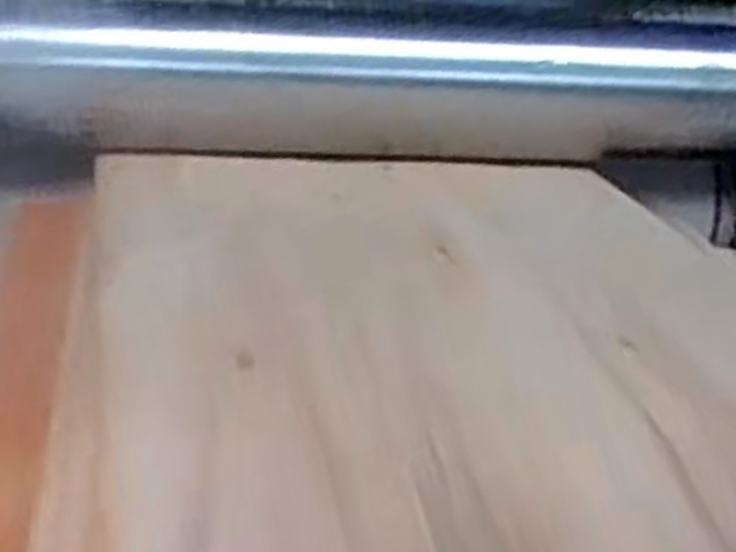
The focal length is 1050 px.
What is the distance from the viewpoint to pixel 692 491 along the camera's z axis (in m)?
0.731

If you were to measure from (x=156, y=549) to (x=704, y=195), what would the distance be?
1.217 meters

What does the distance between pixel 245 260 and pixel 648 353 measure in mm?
376

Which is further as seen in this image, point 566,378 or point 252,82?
point 252,82

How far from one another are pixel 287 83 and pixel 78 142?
0.856 ft

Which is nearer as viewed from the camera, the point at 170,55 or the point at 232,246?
the point at 232,246

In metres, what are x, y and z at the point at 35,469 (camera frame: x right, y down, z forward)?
(-0.224, 0.131, 0.699)

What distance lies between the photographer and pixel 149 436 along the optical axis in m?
0.725

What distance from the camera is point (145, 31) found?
47.12 inches

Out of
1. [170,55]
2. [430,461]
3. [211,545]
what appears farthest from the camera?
[170,55]

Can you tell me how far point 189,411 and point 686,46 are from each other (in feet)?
2.692

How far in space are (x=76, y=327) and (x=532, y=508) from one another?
402mm

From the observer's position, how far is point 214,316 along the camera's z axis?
901 mm

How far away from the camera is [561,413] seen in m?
0.814

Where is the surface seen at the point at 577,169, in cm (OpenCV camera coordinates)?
(25.6, -13.1, 130.5)

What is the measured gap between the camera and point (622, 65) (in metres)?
1.290

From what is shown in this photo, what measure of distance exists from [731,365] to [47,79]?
787 mm

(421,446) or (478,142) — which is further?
(478,142)

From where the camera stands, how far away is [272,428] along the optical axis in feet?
2.398

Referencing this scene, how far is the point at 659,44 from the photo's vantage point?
128.2cm

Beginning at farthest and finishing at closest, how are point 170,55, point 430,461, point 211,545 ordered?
point 170,55
point 430,461
point 211,545

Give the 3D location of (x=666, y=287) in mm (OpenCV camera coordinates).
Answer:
(286, 11, 1030)

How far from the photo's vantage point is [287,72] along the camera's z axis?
49.29 inches
